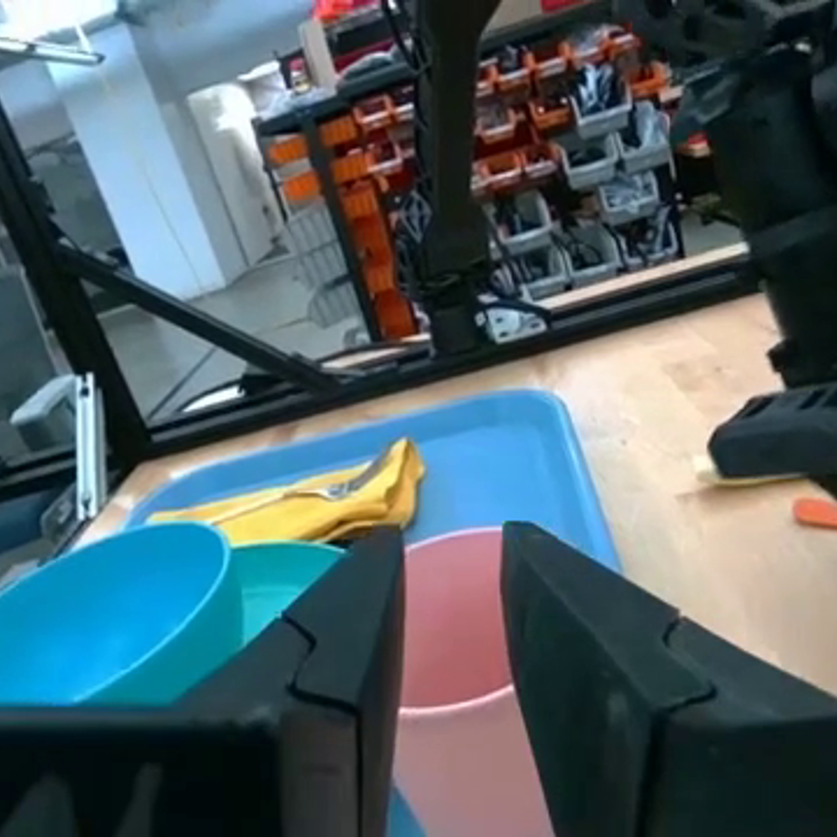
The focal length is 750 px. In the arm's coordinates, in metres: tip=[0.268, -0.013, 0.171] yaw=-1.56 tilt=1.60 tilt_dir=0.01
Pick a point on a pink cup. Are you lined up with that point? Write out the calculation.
Pink cup: pixel (461, 759)
Spot straight below the gripper: below the image
Error right in the image ~ -0.015 m
Error up in the image ~ 0.051 m
Image right, in the arm's axes = (cos(yaw), sin(yaw)) = (cos(-1.56), sin(-1.56)) = (0.011, -1.000)
Image up, in the arm's axes = (-sin(yaw), cos(yaw)) = (1.000, 0.011)
Move = error right * image right + error up * image up = -0.015 * (0.011, -1.000) + 0.051 * (1.000, 0.011) = (0.051, 0.016) m
Goal = tip + move = (0.268, -0.013) + (0.051, 0.016) = (0.319, 0.003) m
Distance to move = sqrt(0.051**2 + 0.016**2) = 0.053 m
Lined up (within 0.02 m)? 0.053 >= 0.02, so no
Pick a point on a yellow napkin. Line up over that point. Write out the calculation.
Yellow napkin: pixel (303, 519)
Spot straight below the gripper: below the image
Error right in the image ~ -0.102 m
Error up in the image ~ 0.334 m
Image right, in the arm's axes = (cos(yaw), sin(yaw)) = (cos(-1.56), sin(-1.56)) = (0.011, -1.000)
Image up, in the arm's axes = (-sin(yaw), cos(yaw)) = (1.000, 0.011)
Move = error right * image right + error up * image up = -0.102 * (0.011, -1.000) + 0.334 * (1.000, 0.011) = (0.333, 0.106) m
Goal = tip + move = (0.268, -0.013) + (0.333, 0.106) = (0.601, 0.093) m
Distance to move = sqrt(0.333**2 + 0.106**2) = 0.349 m
Already lined up (within 0.02 m)? 0.349 >= 0.02, so no
